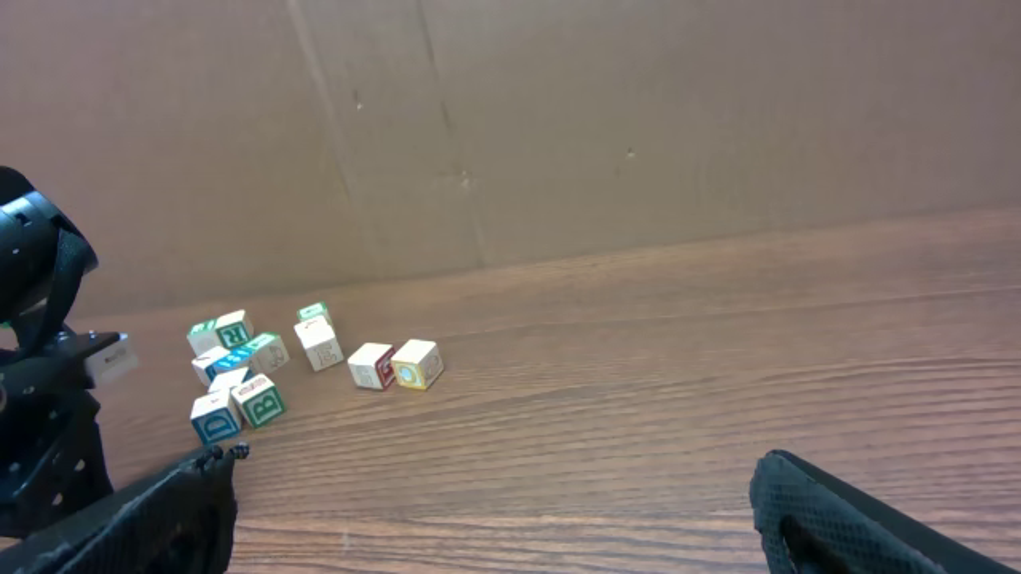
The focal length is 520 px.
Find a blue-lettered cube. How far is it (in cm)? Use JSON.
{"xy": [214, 408], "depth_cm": 42.8}
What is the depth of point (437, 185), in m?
0.62
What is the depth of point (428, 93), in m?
0.57
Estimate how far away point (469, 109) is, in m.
0.57
